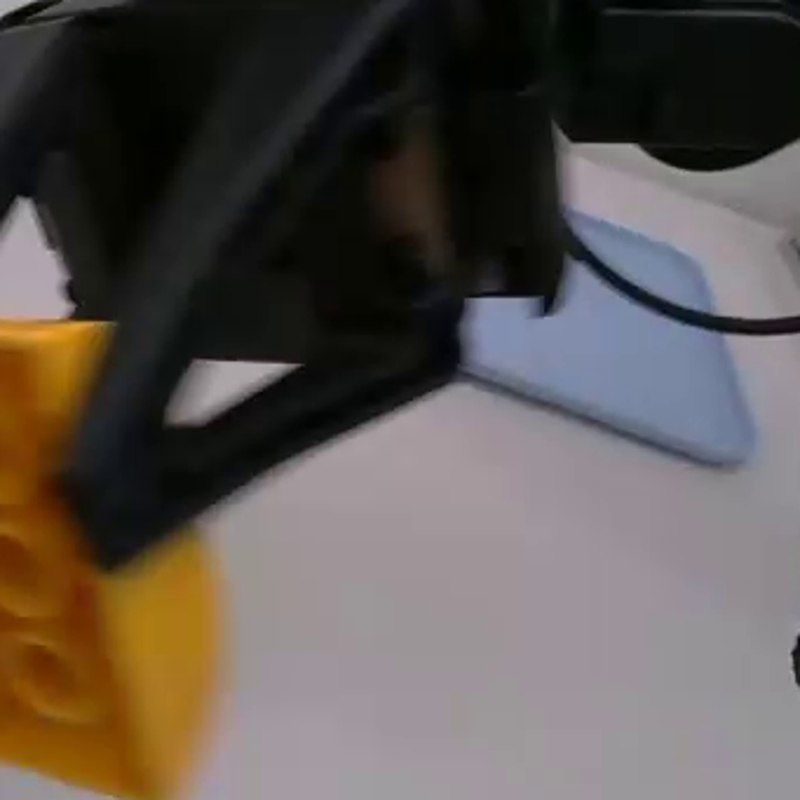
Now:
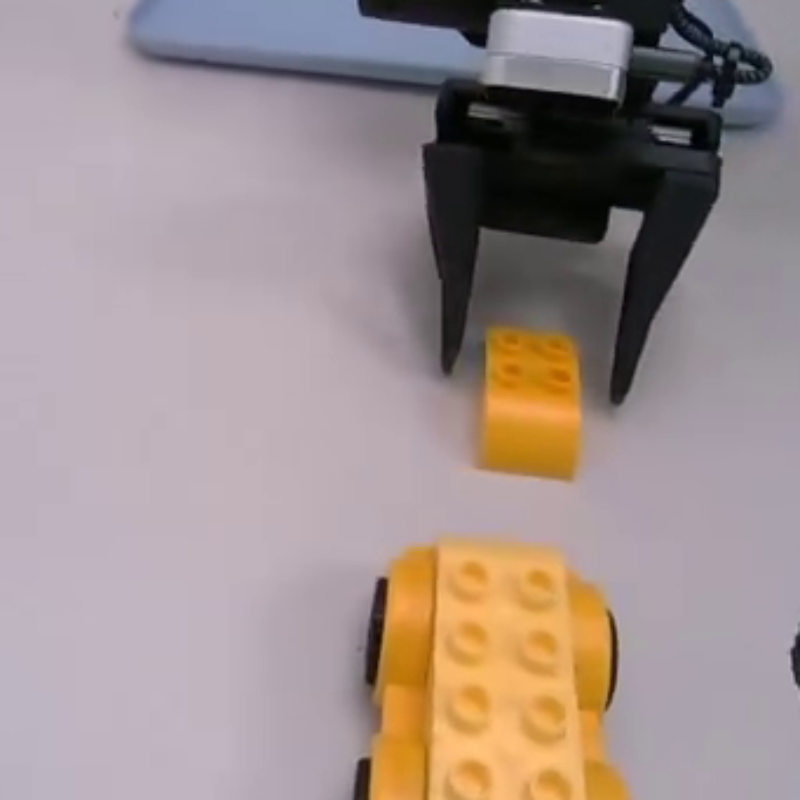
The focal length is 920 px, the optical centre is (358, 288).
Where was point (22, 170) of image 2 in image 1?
hidden
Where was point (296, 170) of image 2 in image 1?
hidden
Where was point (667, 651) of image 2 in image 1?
out of view
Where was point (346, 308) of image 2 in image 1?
[320, 626]
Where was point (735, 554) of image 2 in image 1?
out of view
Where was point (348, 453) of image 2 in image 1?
out of view
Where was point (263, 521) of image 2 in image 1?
out of view
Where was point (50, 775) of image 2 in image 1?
out of view
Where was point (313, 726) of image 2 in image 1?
out of view
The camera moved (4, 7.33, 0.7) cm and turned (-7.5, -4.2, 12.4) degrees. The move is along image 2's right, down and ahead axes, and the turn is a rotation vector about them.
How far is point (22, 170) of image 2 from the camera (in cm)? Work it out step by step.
Same point in image 1: hidden, so can't triangulate
Depth by eye ≈ 42.2 cm
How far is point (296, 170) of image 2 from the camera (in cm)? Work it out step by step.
Same point in image 1: hidden, so can't triangulate
Depth by eye ≈ 44.0 cm
